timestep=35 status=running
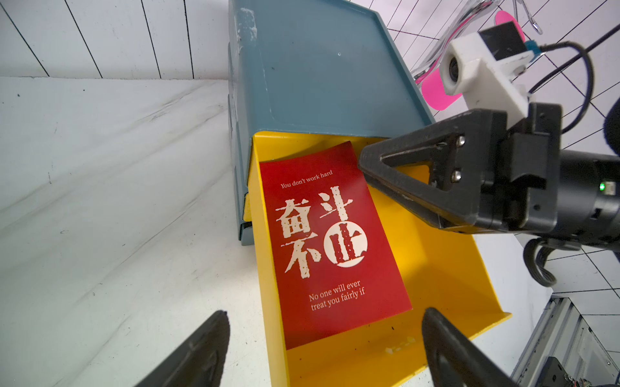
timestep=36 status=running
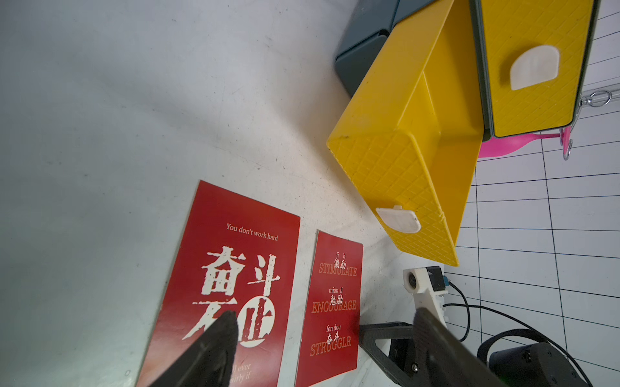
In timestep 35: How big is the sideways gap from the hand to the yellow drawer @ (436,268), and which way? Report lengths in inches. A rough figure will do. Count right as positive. 5
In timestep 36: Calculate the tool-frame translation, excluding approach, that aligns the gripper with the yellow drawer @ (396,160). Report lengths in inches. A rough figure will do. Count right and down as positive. (2, -2)
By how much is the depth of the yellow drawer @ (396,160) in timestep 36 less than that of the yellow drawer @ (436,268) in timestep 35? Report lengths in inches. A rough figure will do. 3
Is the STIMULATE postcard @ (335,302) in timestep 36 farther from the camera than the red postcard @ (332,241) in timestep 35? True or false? true
